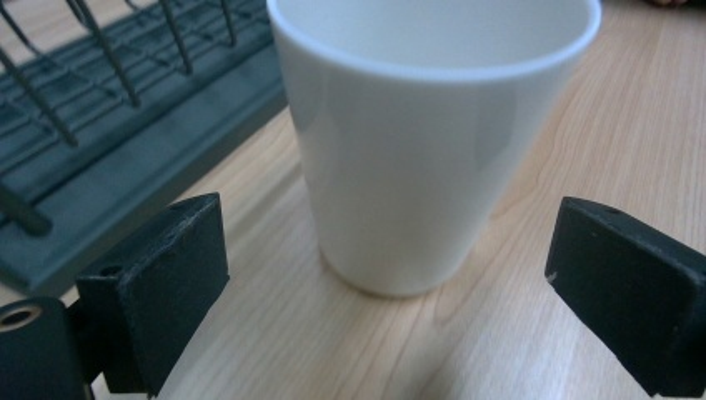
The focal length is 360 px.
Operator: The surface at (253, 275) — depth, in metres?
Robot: 0.151 m.
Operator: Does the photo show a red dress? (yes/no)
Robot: No.
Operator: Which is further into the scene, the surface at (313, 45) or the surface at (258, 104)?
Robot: The surface at (258, 104).
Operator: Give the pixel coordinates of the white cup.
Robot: (425, 142)
